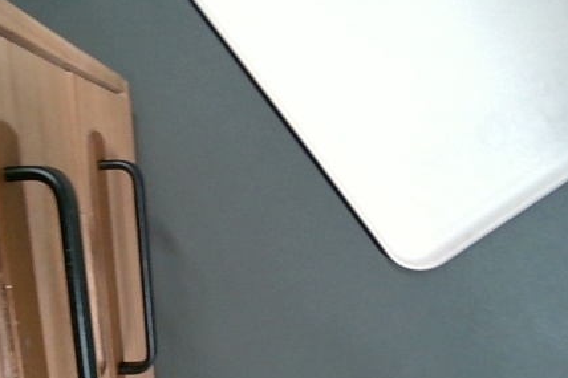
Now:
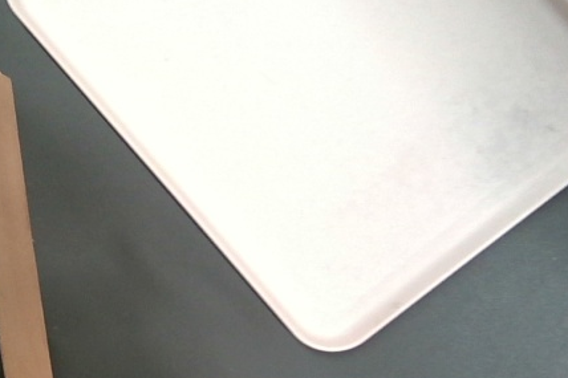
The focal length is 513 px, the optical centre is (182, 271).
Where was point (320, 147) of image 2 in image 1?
[423, 110]
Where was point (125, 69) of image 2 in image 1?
[271, 36]
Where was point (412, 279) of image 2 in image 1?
[482, 216]
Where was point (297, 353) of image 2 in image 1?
[387, 268]
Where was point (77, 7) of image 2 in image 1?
out of view
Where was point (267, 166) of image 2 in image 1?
[379, 122]
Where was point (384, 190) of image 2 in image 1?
[469, 146]
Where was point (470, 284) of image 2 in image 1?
[526, 222]
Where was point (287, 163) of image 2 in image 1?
[395, 121]
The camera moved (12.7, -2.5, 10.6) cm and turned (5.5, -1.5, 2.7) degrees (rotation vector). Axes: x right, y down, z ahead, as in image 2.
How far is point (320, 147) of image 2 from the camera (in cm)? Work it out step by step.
In image 1: (423, 110)
Lens distortion: small
Corrected for the turn = (423, 110) rotated by (-5.5, 1.5, -2.7) degrees = (426, 150)
Shift in x = 426 - 320 = 106 px
Pixels from centre = 426 - 182 = 244 px
Depth = (focal length * move right - pixels from centre * move ahead) / shift = (513 * 12.7 - 244 * 10.6) / 106 = (6515.1 - 2586.4) / 106 = 3928.7 / 106 = 37.1 cm
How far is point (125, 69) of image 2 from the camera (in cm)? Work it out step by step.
In image 1: (271, 36)
Lens distortion: small
Corrected for the turn = (271, 36) rotated by (-5.5, 1.5, -2.7) degrees = (272, 88)
Shift in x = 272 - 125 = 147 px
Pixels from centre = 272 - 182 = 90 px
Depth = (focal length * move right - pixels from centre * move ahead) / shift = (513 * 12.7 - 90 * 10.6) / 147 = (6515.1 - 954) / 147 = 5561.1 / 147 = 37.8 cm
